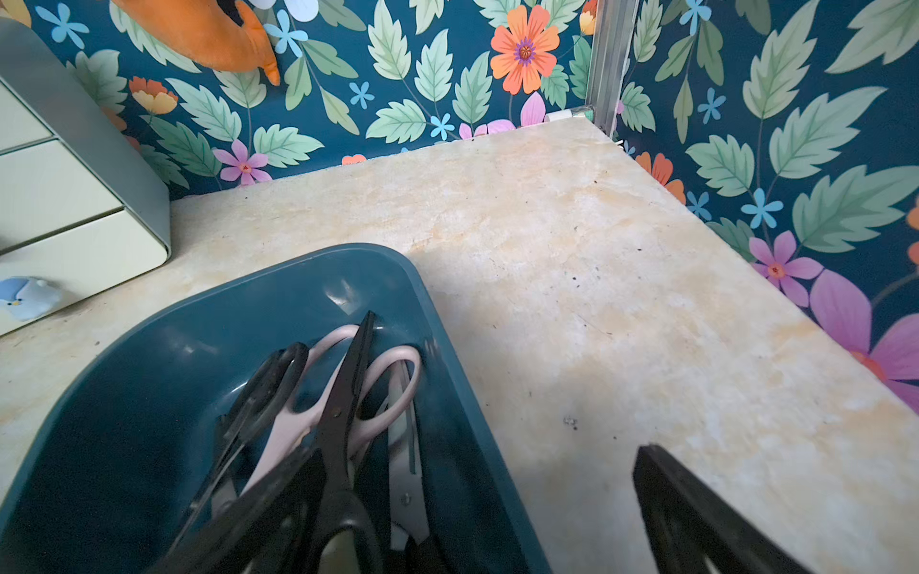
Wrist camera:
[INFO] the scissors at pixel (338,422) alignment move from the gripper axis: Left 6.4 centimeters, down 3.6 centimeters.
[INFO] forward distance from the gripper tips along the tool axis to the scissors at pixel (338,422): 4.5 centimeters.
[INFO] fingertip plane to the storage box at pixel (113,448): 3.6 centimeters.
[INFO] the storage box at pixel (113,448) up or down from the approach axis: Down.
